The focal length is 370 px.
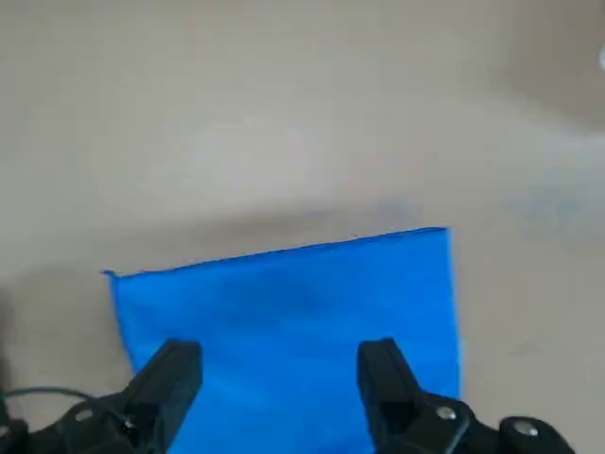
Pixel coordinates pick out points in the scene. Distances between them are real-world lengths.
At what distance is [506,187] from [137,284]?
17.48 inches

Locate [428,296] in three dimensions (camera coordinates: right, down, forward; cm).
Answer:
(14.9, 7.9, 44.0)

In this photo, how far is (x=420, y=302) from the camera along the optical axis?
0.44 meters

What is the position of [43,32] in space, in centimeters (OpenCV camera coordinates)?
(-25.9, -19.7, 36.0)

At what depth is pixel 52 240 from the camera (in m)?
0.38

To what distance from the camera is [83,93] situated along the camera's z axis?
1.218 ft

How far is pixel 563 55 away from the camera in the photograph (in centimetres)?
43.3

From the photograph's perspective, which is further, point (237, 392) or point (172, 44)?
point (237, 392)

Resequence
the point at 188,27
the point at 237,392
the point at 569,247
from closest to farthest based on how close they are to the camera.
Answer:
the point at 188,27 < the point at 237,392 < the point at 569,247

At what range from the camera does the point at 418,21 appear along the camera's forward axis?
406 mm

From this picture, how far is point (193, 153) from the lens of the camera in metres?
0.39

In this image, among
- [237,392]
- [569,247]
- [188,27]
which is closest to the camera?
[188,27]

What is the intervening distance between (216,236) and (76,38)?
0.24 meters

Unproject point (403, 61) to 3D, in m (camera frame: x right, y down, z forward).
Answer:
(0.110, -0.191, 0.409)

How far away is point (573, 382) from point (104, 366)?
23.44 inches

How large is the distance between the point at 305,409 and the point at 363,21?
450mm

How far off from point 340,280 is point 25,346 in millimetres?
352

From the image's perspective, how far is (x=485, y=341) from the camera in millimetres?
465

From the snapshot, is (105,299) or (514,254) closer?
(105,299)

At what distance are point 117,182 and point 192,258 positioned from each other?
0.369 feet

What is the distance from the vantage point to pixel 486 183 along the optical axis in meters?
0.44

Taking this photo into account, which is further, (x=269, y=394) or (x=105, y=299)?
(x=269, y=394)

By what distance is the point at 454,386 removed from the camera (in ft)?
1.50
